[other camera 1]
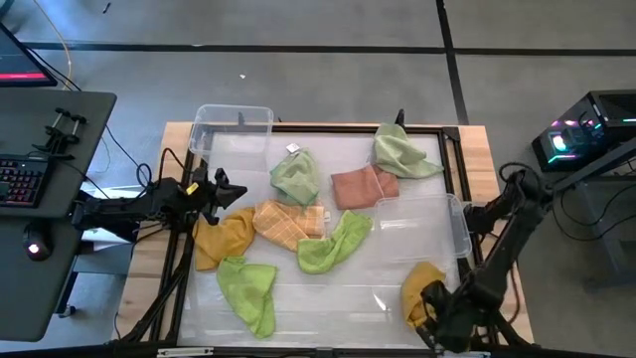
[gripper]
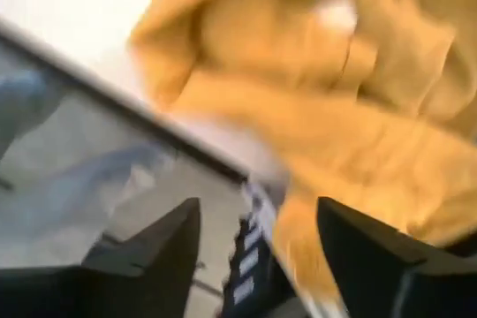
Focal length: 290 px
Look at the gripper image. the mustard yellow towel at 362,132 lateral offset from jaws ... 2.5 inches to the right
